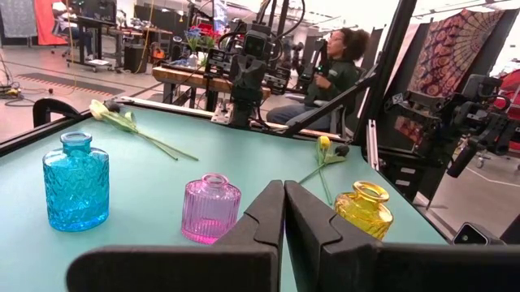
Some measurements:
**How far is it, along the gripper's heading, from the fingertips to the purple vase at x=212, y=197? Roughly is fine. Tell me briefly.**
18 centimetres.

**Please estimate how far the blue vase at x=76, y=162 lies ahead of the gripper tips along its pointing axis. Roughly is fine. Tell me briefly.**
17 centimetres more.

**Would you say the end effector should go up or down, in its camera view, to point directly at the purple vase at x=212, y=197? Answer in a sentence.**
Head down to aim at the purple vase at x=212, y=197.

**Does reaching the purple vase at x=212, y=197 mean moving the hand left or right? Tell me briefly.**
My answer: left.

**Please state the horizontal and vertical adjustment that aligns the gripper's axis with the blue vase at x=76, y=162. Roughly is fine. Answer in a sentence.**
In the gripper's own frame, pointing the fingers straight at the blue vase at x=76, y=162 calls for a shift of 22 centimetres left and 6 centimetres down.

